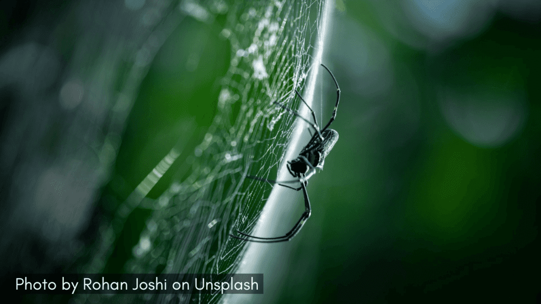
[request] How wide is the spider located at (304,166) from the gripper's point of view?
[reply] around 46 millimetres
